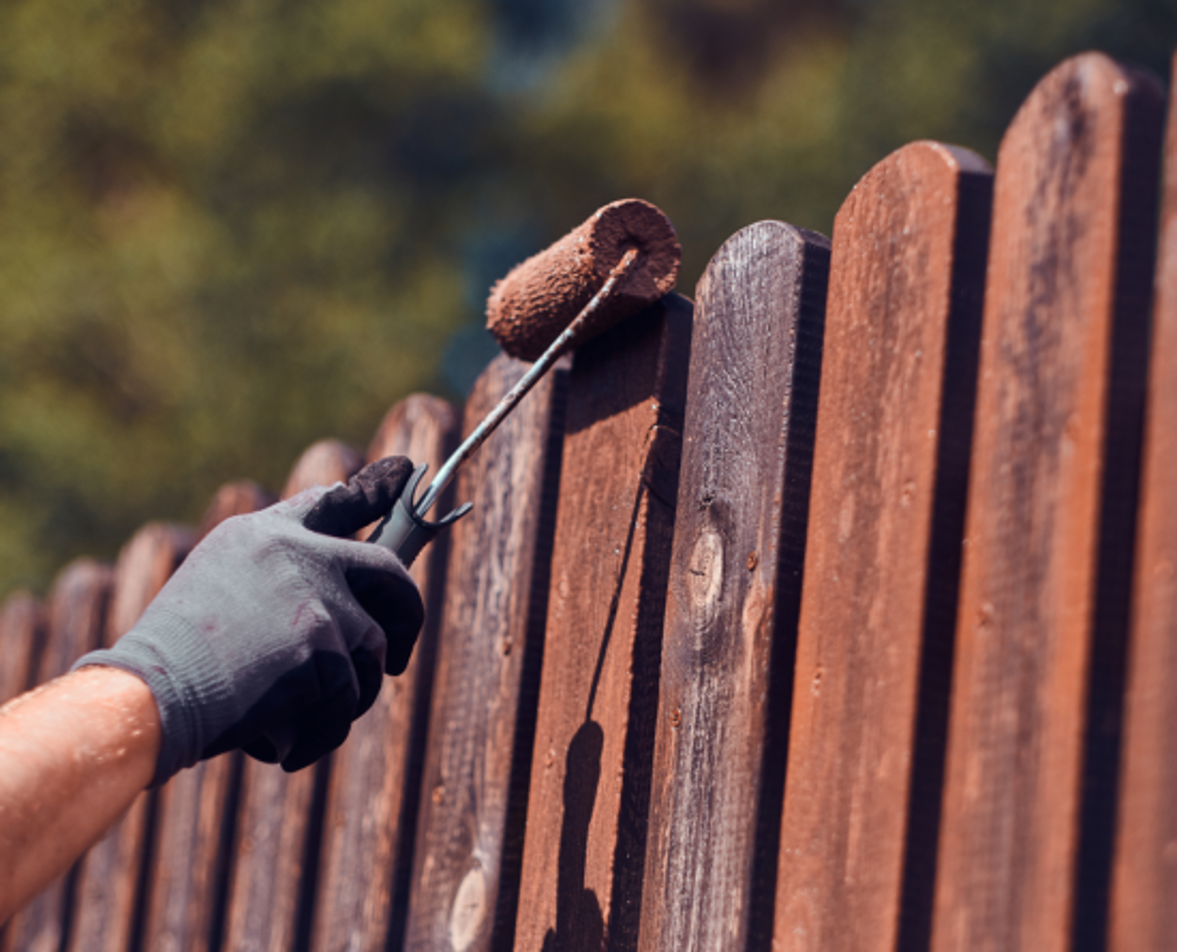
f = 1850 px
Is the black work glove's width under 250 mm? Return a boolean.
True
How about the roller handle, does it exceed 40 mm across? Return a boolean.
False
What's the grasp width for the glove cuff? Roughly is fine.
76 mm.
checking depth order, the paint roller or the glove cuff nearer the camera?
The glove cuff.
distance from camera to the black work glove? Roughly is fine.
916 mm.
